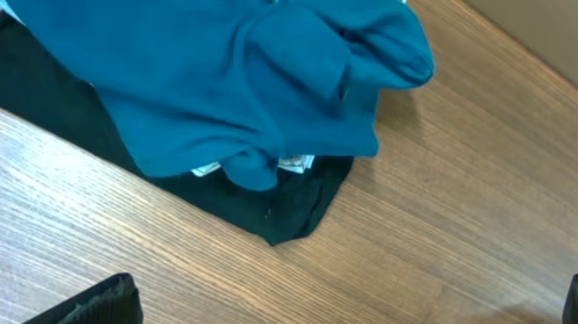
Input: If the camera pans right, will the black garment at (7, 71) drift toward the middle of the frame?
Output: no
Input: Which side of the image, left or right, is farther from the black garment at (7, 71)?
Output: right
